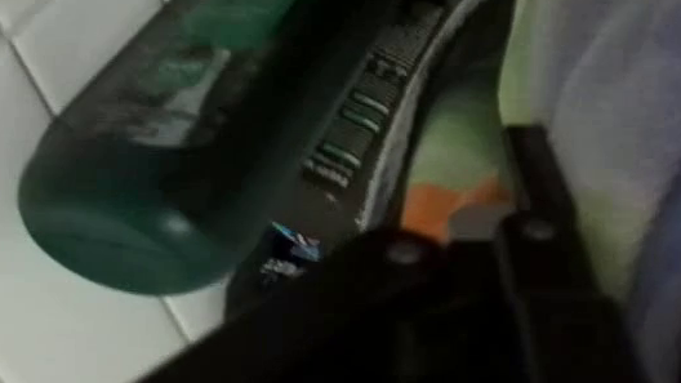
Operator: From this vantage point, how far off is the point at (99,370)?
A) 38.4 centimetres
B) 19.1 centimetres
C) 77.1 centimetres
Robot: A
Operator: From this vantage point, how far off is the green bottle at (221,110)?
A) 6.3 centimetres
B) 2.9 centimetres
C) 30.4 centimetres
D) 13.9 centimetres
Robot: C
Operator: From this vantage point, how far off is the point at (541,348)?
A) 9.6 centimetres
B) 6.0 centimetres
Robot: A
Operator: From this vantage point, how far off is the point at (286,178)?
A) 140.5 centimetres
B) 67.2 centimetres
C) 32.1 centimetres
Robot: C
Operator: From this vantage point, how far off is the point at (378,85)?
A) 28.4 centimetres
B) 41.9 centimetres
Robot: B
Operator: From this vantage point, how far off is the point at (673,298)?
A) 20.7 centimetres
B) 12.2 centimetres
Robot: B
